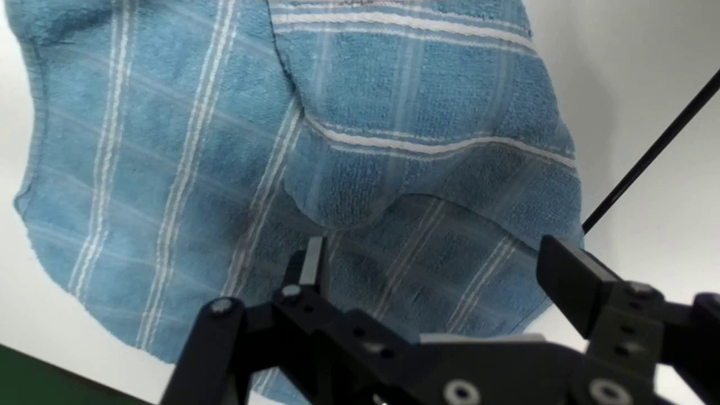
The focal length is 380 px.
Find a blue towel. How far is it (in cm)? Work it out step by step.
Pixel: (225, 169)
Edges: (22, 181), (580, 181)
Size in pixels = 580 - 22 = 558 px
Real size ≈ 38.9 cm
Distance from the camera = focal length * real size / size in pixels = 380 * 38.9 / 558 = 26.5 cm
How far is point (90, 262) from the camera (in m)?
0.31
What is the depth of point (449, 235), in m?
0.28
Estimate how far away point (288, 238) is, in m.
0.28
